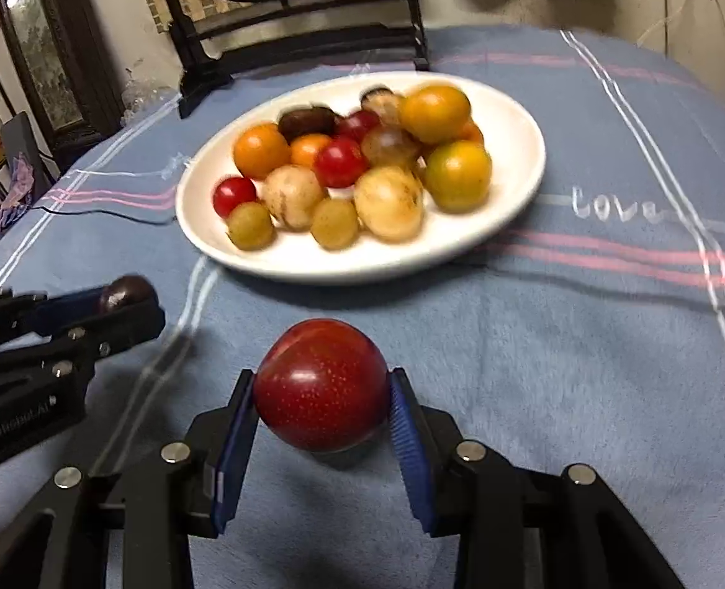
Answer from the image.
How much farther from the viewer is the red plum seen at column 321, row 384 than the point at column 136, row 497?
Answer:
The red plum seen at column 321, row 384 sits 0.042 metres further back.
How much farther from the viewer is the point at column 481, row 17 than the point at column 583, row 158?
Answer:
The point at column 481, row 17 sits 0.586 metres further back.
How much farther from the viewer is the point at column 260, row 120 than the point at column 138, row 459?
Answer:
The point at column 260, row 120 sits 0.160 metres further back.
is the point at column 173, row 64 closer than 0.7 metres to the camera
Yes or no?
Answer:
No
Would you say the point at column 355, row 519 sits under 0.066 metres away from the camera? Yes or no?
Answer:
No
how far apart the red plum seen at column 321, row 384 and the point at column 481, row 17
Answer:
They're about 1.131 metres apart.
